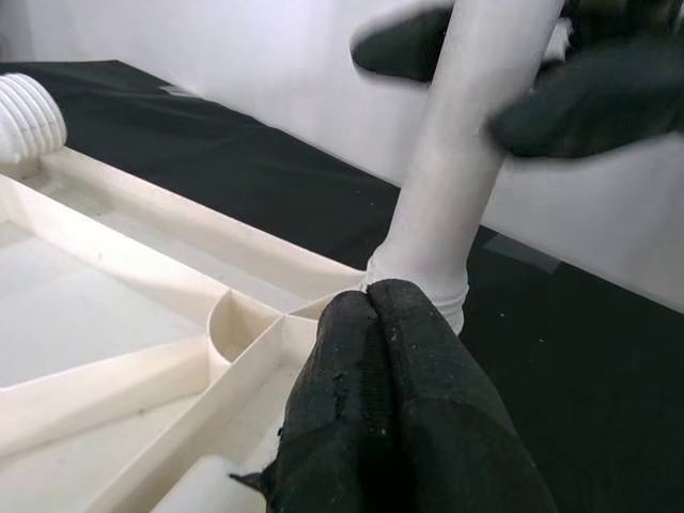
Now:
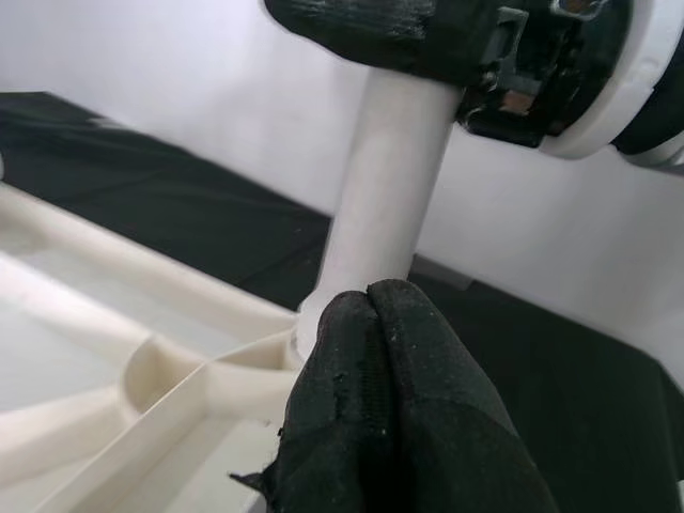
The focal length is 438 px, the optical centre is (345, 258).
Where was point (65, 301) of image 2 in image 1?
[139, 262]
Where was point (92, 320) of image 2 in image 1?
[165, 281]
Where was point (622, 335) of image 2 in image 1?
out of view
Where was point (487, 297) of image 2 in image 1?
[574, 280]
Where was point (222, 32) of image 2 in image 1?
out of view
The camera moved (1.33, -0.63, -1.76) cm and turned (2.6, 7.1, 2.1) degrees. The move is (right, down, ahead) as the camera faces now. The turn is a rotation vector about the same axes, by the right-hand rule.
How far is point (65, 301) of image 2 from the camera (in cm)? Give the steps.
In image 1: (139, 262)
Lens distortion: small
Without the rotation = (139, 262) rotated by (-2.6, -7.1, -2.1) degrees = (68, 292)
Shift in y = 292 - 301 = -9 px, too small to triangulate
Depth by eye ~ 22.5 cm
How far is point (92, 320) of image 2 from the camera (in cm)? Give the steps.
In image 1: (165, 281)
Lens distortion: small
Without the rotation = (165, 281) rotated by (-2.6, -7.1, -2.1) degrees = (98, 311)
Shift in y = 311 - 320 = -9 px, too small to triangulate
Depth by eye ~ 21.6 cm
